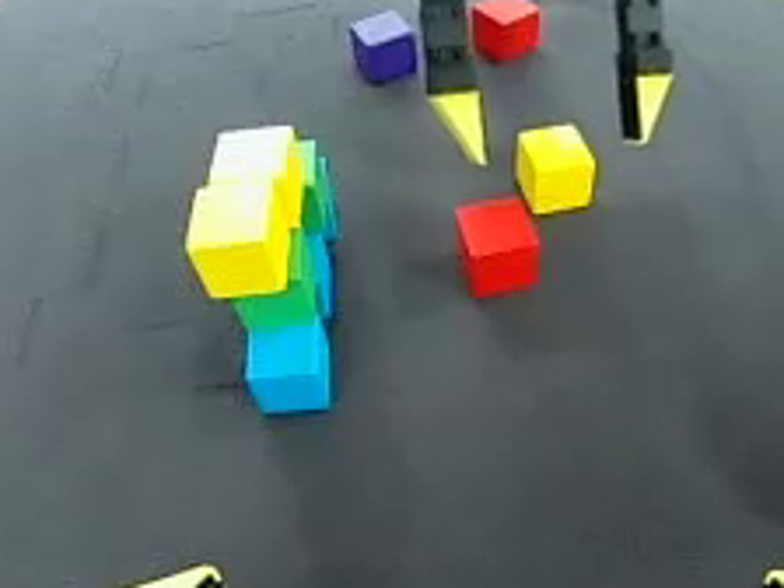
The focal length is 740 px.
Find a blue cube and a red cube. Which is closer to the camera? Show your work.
Blue cube: pixel (288, 358), depth ≈ 28.7 cm
Red cube: pixel (498, 229), depth ≈ 32.8 cm
Comparison: 28.7 < 32.8
Closer to the camera: blue cube
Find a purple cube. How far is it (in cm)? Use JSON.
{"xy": [379, 36], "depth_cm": 41.3}
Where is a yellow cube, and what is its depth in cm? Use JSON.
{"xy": [239, 236], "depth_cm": 25.1}
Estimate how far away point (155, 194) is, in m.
0.384
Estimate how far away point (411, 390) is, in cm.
31.7
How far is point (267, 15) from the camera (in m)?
0.483
